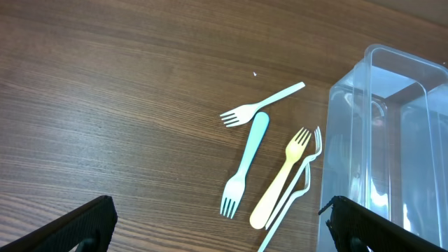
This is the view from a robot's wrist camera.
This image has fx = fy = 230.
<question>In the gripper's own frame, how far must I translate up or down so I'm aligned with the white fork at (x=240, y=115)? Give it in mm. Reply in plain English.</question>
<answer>The gripper's vertical error to the white fork at (x=240, y=115), expressed in its own frame, is 62 mm down.</answer>
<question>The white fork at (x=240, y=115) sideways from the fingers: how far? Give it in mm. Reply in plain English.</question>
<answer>The arm's lateral step to align the jaws with the white fork at (x=240, y=115) is 25 mm right.</answer>
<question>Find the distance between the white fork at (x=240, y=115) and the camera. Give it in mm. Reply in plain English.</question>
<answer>Along the camera's viewing axis, the white fork at (x=240, y=115) is 340 mm out.</answer>
